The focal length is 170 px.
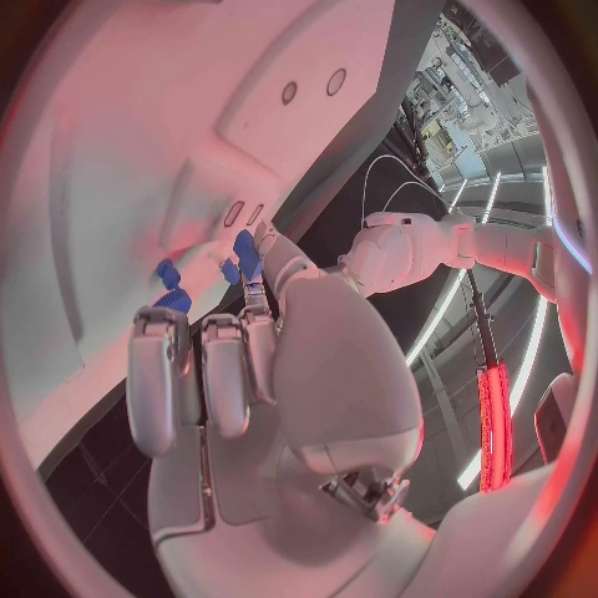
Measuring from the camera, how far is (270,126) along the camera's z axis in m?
0.087

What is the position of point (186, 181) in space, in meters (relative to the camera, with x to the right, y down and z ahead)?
(-0.058, -0.051, 0.072)

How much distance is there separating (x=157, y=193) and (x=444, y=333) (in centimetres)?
353.5

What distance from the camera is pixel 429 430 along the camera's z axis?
5.847 ft

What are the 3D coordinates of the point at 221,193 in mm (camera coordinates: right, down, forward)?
(-50, -59, 102)

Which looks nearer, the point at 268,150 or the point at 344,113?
the point at 268,150

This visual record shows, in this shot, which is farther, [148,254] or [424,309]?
[424,309]

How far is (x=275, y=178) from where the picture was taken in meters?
0.152

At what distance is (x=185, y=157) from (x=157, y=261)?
0.064m

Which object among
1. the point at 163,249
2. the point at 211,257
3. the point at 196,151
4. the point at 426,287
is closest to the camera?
the point at 196,151

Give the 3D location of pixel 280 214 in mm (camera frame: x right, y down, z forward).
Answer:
(-21, -108, 258)

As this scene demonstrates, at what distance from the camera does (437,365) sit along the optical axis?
7.069 ft

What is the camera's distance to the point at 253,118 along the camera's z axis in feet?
0.238

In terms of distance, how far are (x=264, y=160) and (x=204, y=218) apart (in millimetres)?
57

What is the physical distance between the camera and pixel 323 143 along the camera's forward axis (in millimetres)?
168

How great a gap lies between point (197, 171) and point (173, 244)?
4.4cm

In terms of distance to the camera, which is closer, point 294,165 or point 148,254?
point 148,254

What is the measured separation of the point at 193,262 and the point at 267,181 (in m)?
0.094

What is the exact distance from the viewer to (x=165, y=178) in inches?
2.47

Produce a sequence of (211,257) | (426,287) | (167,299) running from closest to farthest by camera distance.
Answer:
(167,299), (211,257), (426,287)

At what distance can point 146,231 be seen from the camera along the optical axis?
0.072 metres

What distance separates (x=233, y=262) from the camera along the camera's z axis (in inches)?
8.68

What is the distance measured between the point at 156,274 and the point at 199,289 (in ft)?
0.324
